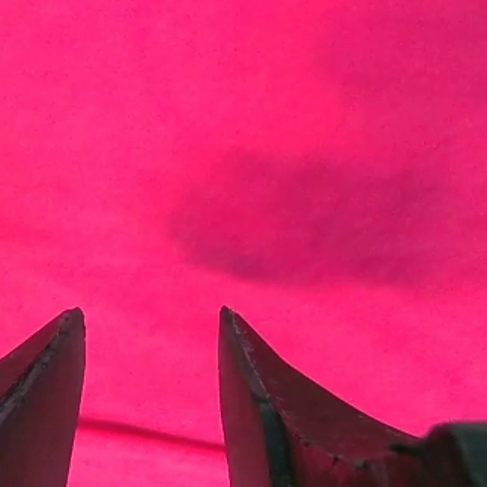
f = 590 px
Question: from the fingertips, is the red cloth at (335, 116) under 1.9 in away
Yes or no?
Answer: no

